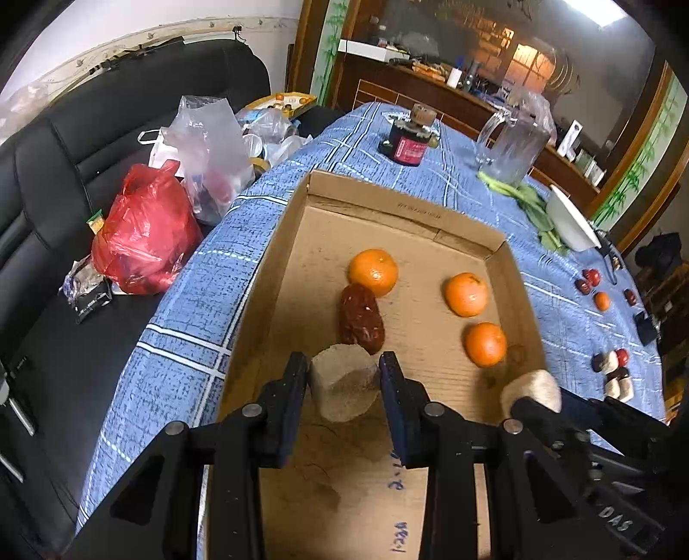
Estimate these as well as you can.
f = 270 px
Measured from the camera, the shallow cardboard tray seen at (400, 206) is 21.9 cm away.
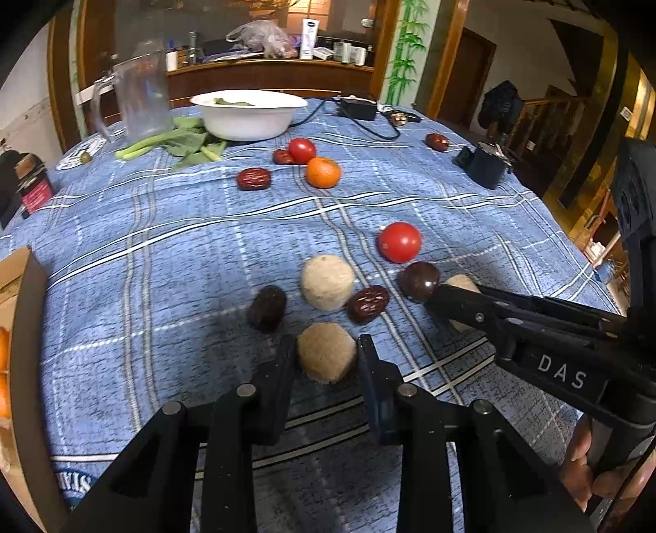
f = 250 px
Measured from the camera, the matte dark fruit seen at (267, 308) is 12.6 cm away.
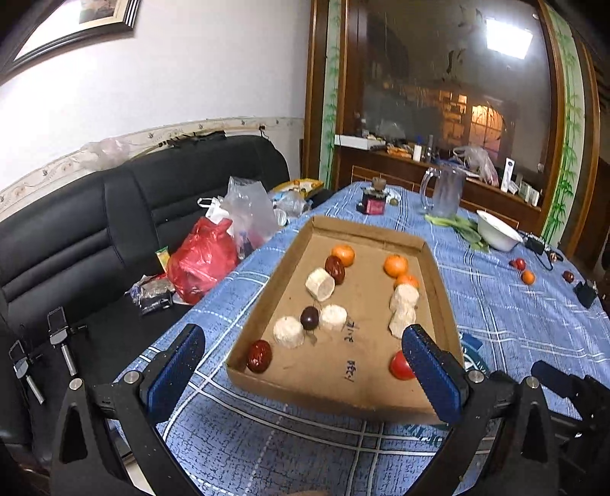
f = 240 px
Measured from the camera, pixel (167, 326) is 59.9 cm away.
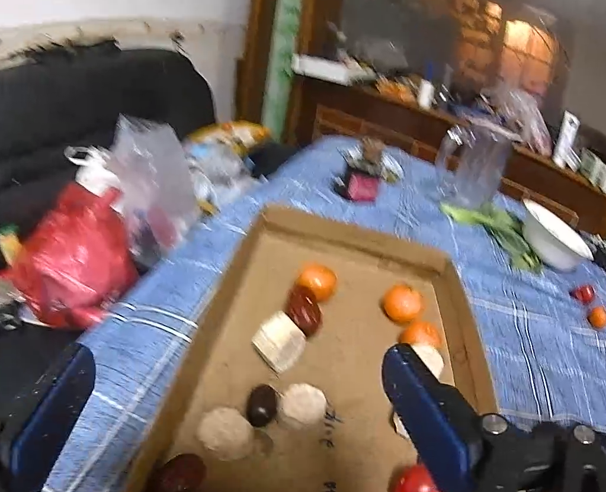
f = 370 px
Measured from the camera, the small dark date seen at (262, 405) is 19.8 cm away.
